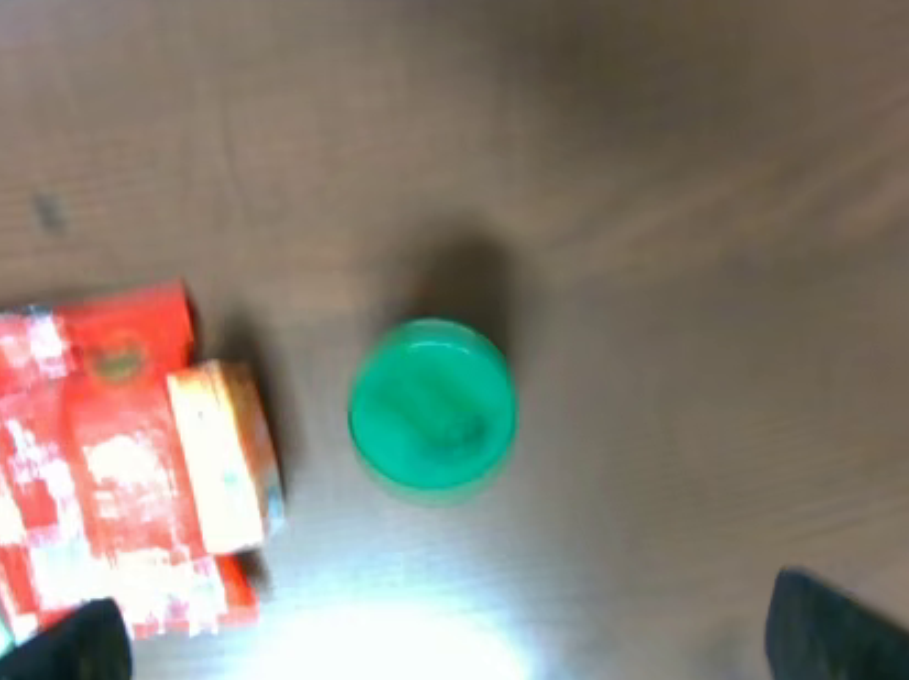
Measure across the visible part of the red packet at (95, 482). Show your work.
Actual span ≈ 15.0 cm
Edge pixels: (57, 312), (126, 617)
Apparent span = √((126 - 57)² + (617 - 312)²) = 313 px
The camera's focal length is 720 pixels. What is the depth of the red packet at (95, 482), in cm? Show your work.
Depth = focal length · actual span / apparent span = 720 · 15.0 / 313 = 34.5 cm
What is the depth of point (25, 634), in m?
0.349
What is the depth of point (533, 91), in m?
0.352
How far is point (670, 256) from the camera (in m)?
0.352
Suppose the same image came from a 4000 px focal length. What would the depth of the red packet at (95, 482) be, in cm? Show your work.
Depth = focal length · actual span / apparent span = 4000 · 15.0 / 313 = 191.7 cm
